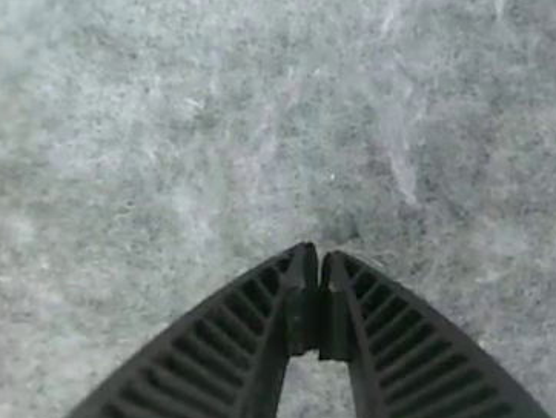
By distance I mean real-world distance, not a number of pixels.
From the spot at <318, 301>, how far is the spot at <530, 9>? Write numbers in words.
Eight centimetres
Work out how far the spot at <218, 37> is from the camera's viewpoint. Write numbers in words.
Fifteen centimetres
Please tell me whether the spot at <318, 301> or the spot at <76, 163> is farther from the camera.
The spot at <76, 163>
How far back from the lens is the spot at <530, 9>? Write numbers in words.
Fourteen centimetres
